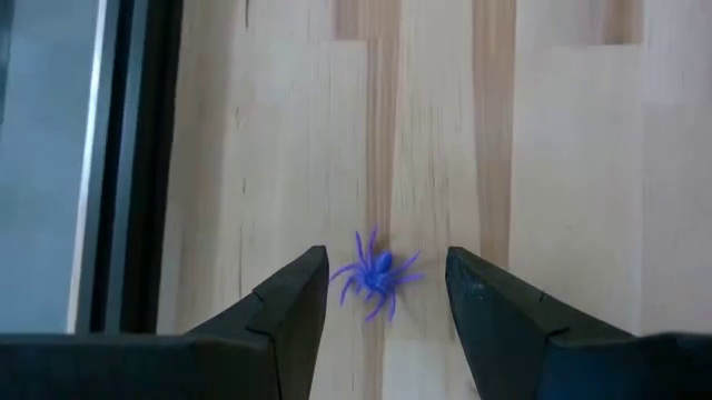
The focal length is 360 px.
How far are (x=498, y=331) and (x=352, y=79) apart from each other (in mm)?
105

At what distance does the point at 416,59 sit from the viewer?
0.448ft

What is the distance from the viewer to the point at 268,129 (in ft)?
0.474

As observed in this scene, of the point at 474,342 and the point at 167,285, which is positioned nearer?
the point at 474,342

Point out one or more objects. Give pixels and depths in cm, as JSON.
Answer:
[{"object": "table", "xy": [556, 132], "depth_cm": 12.7}]

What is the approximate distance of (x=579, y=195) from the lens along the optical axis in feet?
0.409

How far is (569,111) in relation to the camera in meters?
0.127

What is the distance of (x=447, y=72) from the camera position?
134 mm

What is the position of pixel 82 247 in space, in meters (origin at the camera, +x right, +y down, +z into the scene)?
(-0.103, 0.017, 0.133)

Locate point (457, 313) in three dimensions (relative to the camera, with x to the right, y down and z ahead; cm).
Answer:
(2.6, 2.9, 9.4)

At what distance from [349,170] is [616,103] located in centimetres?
9.7

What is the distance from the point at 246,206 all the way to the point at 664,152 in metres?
0.152

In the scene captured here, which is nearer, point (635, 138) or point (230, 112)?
point (635, 138)

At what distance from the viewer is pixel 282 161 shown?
0.468 ft

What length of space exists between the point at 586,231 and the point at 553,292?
24 mm

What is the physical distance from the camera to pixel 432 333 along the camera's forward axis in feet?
0.426

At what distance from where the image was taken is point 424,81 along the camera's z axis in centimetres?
13.6
